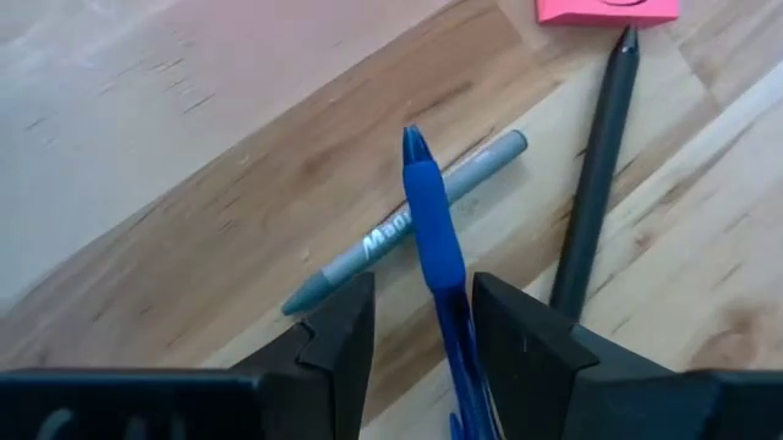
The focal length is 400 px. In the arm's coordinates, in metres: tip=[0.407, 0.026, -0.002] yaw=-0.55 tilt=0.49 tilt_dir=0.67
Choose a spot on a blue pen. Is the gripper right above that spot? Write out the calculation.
Blue pen: at (438, 251)
Going straight down, the gripper lands at: (428, 291)
Gap right in the picture: about 0.003 m
Gap up in the picture: about 0.011 m
Picture right, in the arm's axes = (cos(yaw), sin(yaw)) = (cos(-0.55), sin(-0.55)) = (0.853, -0.523)
Picture up, in the arm's axes = (-sin(yaw), cos(yaw)) = (0.523, 0.853)
Move = gap right * picture right + gap up * picture up = 0.003 * (0.853, -0.523) + 0.011 * (0.523, 0.853) = (0.008, 0.008) m
New position = tip + move = (0.407, 0.026) + (0.008, 0.008) = (0.415, 0.034) m
Distance to move = sqrt(0.008^2 + 0.008^2) = 0.011 m
Lined up (within 0.02 m)? 0.011 < 0.02, so yes
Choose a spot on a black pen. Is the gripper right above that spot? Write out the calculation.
Black pen: at (591, 199)
Going straight down, the gripper lands at: (428, 291)
Gap right in the picture: about 0.055 m
Gap up in the picture: about 0.028 m
Picture right, in the arm's axes = (cos(yaw), sin(yaw)) = (cos(-0.55), sin(-0.55)) = (0.853, -0.523)
Picture up, in the arm's axes = (-sin(yaw), cos(yaw)) = (0.523, 0.853)
Move = gap right * picture right + gap up * picture up = 0.055 * (0.853, -0.523) + 0.028 * (0.523, 0.853) = (0.062, -0.005) m
New position = tip + move = (0.407, 0.026) + (0.062, -0.005) = (0.469, 0.021) m
Distance to move = sqrt(0.062^2 + (-0.005)^2) = 0.062 m
Lined up (within 0.02 m)? 0.062 >= 0.02, so no
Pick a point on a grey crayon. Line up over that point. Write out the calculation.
Grey crayon: at (480, 166)
Going straight down, the gripper lands at: (428, 291)
Gap right in the picture: about 0.020 m
Gap up in the picture: about 0.038 m
Picture right, in the arm's axes = (cos(yaw), sin(yaw)) = (cos(-0.55), sin(-0.55)) = (0.853, -0.523)
Picture up, in the arm's axes = (-sin(yaw), cos(yaw)) = (0.523, 0.853)
Move = gap right * picture right + gap up * picture up = 0.020 * (0.853, -0.523) + 0.038 * (0.523, 0.853) = (0.037, 0.022) m
New position = tip + move = (0.407, 0.026) + (0.037, 0.022) = (0.444, 0.048) m
Distance to move = sqrt(0.037^2 + 0.022^2) = 0.043 m
Lined up before moving (within 0.02 m)? 0.043 >= 0.02, so no
